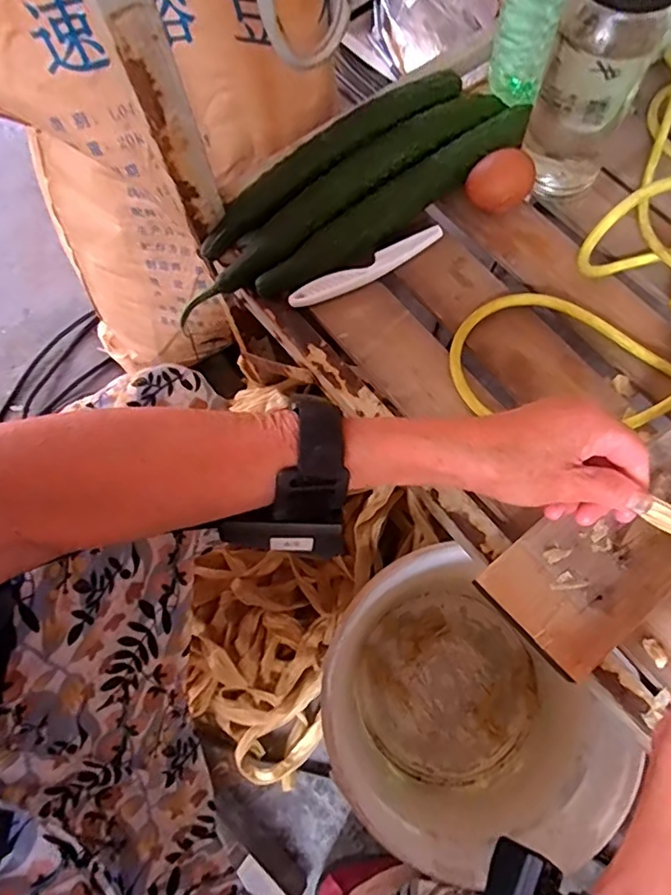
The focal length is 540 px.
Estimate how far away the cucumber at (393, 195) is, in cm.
43.9
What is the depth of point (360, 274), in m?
0.43
